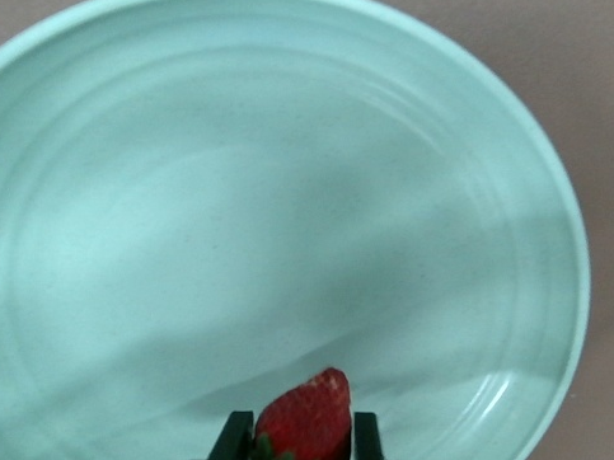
**Question:** please estimate depth for the strawberry
Spell it out.
**Answer:** Fourteen centimetres.

**Question:** Find the depth of pixel (277, 454). Spell it out.
**Answer:** Fourteen centimetres.

**Question:** Point to the plate.
**Answer:** (75, 172)

